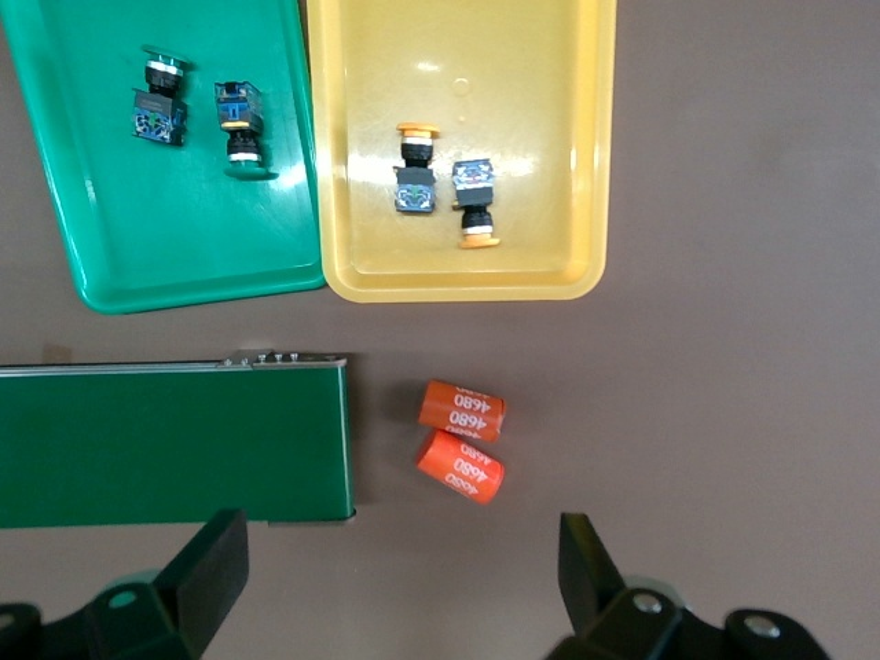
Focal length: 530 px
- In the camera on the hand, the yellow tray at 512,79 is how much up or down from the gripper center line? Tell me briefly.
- 255 millimetres up.
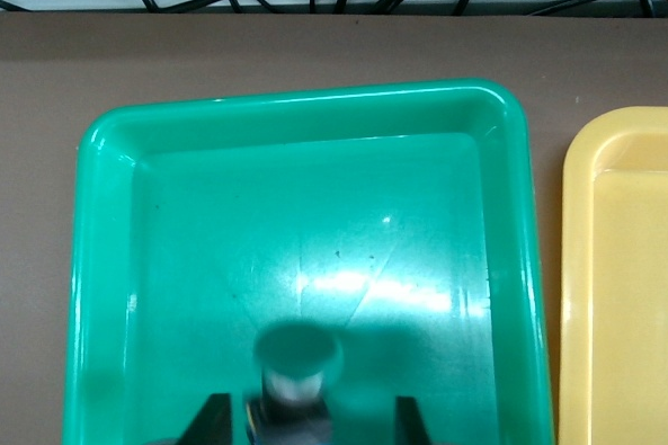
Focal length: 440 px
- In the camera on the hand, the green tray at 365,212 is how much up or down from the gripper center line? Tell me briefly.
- 76 millimetres up.
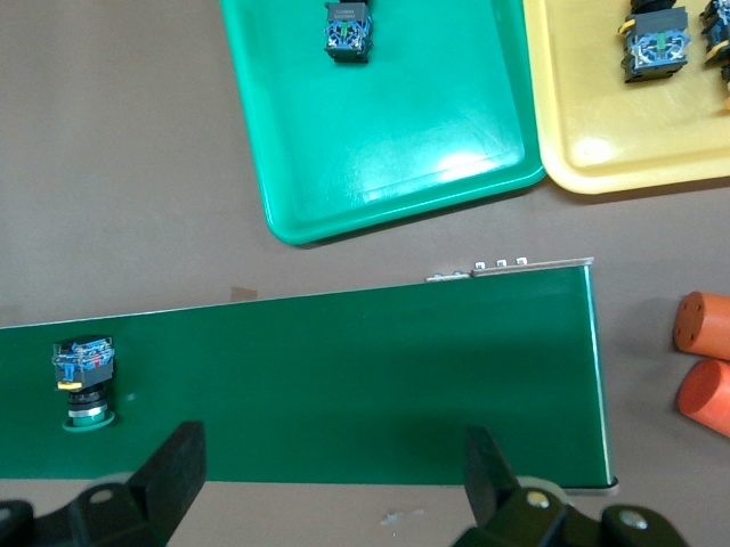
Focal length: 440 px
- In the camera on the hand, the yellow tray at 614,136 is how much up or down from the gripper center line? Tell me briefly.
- 148 millimetres up.
